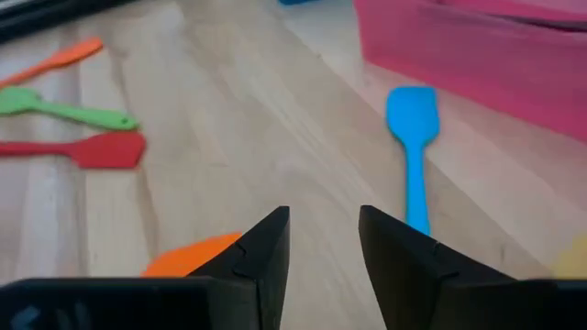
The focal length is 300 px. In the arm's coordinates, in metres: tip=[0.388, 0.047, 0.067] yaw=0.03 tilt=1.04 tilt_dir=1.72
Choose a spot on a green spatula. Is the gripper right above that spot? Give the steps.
Green spatula: at (21, 100)
Spot straight below the gripper: (338, 280)
Error right in the picture: about -0.323 m
Error up in the picture: about 0.198 m
Picture right, in the arm's axes = (cos(yaw), sin(yaw)) = (cos(0.03), sin(0.03)) = (1.000, 0.030)
Picture up, in the arm's axes = (-sin(yaw), cos(yaw)) = (-0.030, 1.000)
Move = error right * picture right + error up * picture up = -0.323 * (1.000, 0.030) + 0.198 * (-0.030, 1.000) = (-0.329, 0.188) m
Goal = tip + move = (0.388, 0.047) + (-0.329, 0.188) = (0.059, 0.235) m
Length of the move = sqrt((-0.329)^2 + 0.188^2) = 0.379 m
Lined up (within 0.02 m)? 0.379 >= 0.02, so no
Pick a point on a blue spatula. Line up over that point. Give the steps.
Blue spatula: at (413, 113)
Spot straight below the gripper: (338, 280)
Error right in the picture: about 0.068 m
Error up in the picture: about 0.124 m
Picture right, in the arm's axes = (cos(yaw), sin(yaw)) = (cos(0.03), sin(0.03)) = (1.000, 0.030)
Picture up, in the arm's axes = (-sin(yaw), cos(yaw)) = (-0.030, 1.000)
Move = error right * picture right + error up * picture up = 0.068 * (1.000, 0.030) + 0.124 * (-0.030, 1.000) = (0.064, 0.126) m
Goal = tip + move = (0.388, 0.047) + (0.064, 0.126) = (0.452, 0.173) m
Length of the move = sqrt(0.064^2 + 0.126^2) = 0.141 m
Lined up before moving (within 0.02 m)? 0.141 >= 0.02, so no
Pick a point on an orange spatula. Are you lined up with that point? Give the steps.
Orange spatula: at (80, 50)
Spot straight below the gripper: (338, 280)
Error right in the picture: about -0.299 m
Error up in the picture: about 0.290 m
Picture right, in the arm's axes = (cos(yaw), sin(yaw)) = (cos(0.03), sin(0.03)) = (1.000, 0.030)
Picture up, in the arm's axes = (-sin(yaw), cos(yaw)) = (-0.030, 1.000)
Move = error right * picture right + error up * picture up = -0.299 * (1.000, 0.030) + 0.290 * (-0.030, 1.000) = (-0.308, 0.281) m
Goal = tip + move = (0.388, 0.047) + (-0.308, 0.281) = (0.080, 0.328) m
Length of the move = sqrt((-0.308)^2 + 0.281^2) = 0.417 m
Lined up (within 0.02 m)? 0.417 >= 0.02, so no
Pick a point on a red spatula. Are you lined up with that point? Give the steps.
Red spatula: at (111, 150)
Spot straight below the gripper: (338, 280)
Error right in the picture: about -0.184 m
Error up in the picture: about 0.114 m
Picture right, in the arm's axes = (cos(yaw), sin(yaw)) = (cos(0.03), sin(0.03)) = (1.000, 0.030)
Picture up, in the arm's axes = (-sin(yaw), cos(yaw)) = (-0.030, 1.000)
Move = error right * picture right + error up * picture up = -0.184 * (1.000, 0.030) + 0.114 * (-0.030, 1.000) = (-0.187, 0.108) m
Goal = tip + move = (0.388, 0.047) + (-0.187, 0.108) = (0.201, 0.155) m
Length of the move = sqrt((-0.187)^2 + 0.108^2) = 0.216 m
Lined up (within 0.02 m)? 0.216 >= 0.02, so no
